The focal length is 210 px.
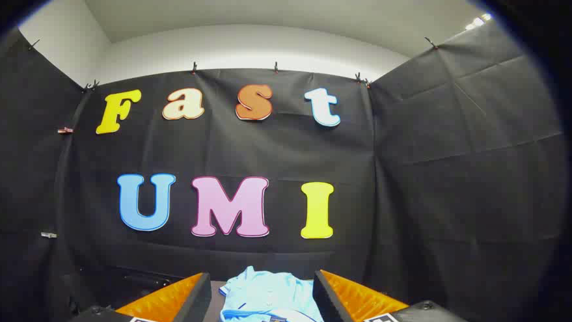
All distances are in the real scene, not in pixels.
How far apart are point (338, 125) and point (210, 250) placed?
3.220 feet

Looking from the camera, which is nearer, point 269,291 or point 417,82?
point 269,291

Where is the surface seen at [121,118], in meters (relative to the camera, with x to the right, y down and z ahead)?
(-0.929, -0.320, 0.942)

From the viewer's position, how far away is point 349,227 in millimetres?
972

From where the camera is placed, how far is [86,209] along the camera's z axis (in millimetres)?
726

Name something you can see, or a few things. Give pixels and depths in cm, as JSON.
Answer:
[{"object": "folded light-blue garment", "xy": [267, 307], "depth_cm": 30.2}]

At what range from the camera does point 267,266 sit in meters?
0.846

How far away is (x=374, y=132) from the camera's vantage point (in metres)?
1.170

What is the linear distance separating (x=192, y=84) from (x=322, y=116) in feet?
2.548

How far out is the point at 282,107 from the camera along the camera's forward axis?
114.6cm

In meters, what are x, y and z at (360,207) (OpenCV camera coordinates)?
(0.385, 0.257, 1.013)

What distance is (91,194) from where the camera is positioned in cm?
76.0

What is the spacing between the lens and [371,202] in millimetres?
1030

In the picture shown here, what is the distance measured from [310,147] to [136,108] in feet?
3.366

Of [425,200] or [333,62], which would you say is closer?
[425,200]

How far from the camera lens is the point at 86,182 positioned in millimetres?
773

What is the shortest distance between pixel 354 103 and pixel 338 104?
11.4 cm

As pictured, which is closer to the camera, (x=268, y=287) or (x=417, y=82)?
(x=268, y=287)
